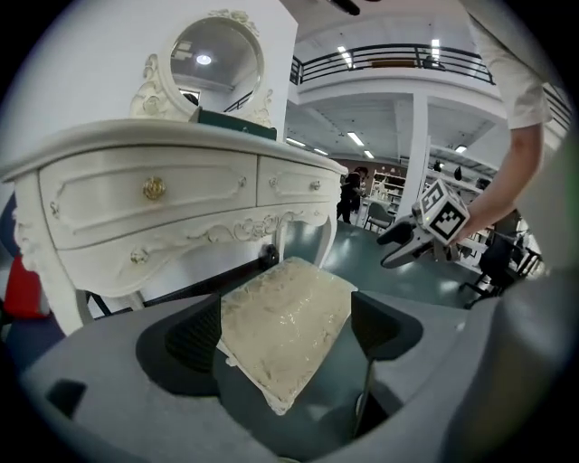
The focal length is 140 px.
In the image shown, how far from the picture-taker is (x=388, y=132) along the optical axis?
318.4cm

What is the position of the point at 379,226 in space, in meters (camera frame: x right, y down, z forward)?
(1.637, -0.034, 2.220)

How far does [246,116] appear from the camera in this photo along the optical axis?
1.777 feet

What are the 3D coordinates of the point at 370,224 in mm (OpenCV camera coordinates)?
(1652, -76, 2545)

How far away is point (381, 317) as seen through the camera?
0.225 ft

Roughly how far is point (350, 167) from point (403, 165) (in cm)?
249.4

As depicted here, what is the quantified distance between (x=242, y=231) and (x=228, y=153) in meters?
0.168

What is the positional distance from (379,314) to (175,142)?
0.300 meters

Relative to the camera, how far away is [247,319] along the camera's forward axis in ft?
0.789

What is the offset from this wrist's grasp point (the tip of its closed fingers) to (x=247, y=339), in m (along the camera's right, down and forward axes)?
(-0.084, 0.149, 0.091)

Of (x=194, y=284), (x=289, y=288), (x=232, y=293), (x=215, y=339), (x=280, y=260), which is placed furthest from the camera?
(x=280, y=260)

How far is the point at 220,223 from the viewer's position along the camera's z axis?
10.14 inches

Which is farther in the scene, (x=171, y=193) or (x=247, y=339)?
(x=247, y=339)

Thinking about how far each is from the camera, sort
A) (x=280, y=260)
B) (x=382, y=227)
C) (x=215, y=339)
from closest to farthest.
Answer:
(x=215, y=339), (x=280, y=260), (x=382, y=227)

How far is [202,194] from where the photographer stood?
0.214 meters

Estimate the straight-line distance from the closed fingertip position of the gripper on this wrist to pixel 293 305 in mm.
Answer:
216

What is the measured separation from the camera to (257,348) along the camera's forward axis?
18.8 centimetres

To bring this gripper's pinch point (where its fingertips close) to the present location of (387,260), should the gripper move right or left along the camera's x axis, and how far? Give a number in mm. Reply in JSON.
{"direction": "right", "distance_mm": 193}

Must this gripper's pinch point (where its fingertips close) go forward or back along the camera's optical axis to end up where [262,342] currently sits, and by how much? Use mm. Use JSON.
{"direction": "forward", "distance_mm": 91}

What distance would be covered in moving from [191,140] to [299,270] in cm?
40.9

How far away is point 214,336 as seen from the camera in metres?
0.081

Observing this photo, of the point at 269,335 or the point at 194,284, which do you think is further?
the point at 194,284

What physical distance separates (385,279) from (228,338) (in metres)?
1.423

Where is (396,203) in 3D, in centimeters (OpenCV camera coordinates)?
(528.7, -125.7, 566.1)

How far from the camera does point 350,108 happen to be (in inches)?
102.34

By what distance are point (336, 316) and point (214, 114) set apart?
21.43 inches

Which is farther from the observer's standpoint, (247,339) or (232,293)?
(232,293)
